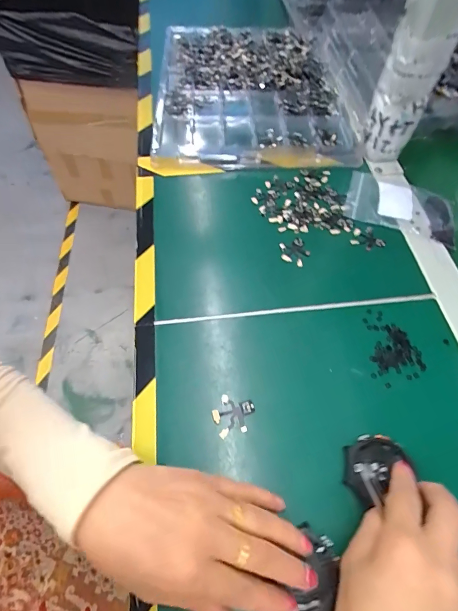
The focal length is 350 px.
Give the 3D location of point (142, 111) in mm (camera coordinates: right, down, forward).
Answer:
(-145, -327, 589)

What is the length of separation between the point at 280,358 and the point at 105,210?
1.472m

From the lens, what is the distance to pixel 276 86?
22.15 inches

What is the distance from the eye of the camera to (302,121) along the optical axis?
0.508m

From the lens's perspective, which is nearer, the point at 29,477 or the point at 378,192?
the point at 29,477

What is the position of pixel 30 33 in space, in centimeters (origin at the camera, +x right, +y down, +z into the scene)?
(-62.6, -85.7, 110.4)

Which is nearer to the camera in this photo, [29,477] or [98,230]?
[29,477]

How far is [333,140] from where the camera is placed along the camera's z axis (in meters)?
0.483

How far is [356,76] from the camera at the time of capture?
535 millimetres

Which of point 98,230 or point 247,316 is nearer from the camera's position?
point 247,316

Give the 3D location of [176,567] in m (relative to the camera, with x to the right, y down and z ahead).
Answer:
(-0.028, 0.143, 0.190)

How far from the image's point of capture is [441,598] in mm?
177

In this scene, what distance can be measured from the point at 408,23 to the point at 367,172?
15.5 cm

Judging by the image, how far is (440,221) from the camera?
423 mm

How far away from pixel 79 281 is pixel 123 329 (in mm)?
313

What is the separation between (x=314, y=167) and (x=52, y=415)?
1.356ft

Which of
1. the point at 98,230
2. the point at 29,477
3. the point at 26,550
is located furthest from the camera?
the point at 98,230

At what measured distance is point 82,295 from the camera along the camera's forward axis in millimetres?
1295

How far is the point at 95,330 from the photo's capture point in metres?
1.220

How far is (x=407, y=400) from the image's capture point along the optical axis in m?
0.304

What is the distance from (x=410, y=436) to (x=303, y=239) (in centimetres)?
22.3

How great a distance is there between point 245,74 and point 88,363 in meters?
0.945

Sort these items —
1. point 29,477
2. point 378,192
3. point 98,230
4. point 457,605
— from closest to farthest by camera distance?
point 457,605 → point 29,477 → point 378,192 → point 98,230
